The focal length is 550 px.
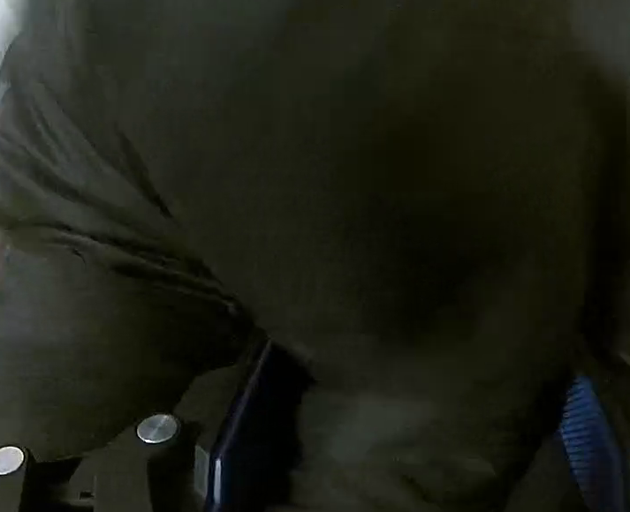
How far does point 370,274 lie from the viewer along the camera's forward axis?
91 mm

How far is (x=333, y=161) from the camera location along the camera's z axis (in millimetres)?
89

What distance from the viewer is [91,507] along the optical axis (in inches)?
2.86

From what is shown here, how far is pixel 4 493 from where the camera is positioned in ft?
0.220

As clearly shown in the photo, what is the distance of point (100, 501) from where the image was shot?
0.229 feet

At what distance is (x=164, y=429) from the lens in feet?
0.284

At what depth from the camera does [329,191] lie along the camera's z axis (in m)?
0.090

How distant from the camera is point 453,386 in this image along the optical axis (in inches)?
3.67

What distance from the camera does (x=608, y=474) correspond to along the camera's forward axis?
0.071 meters
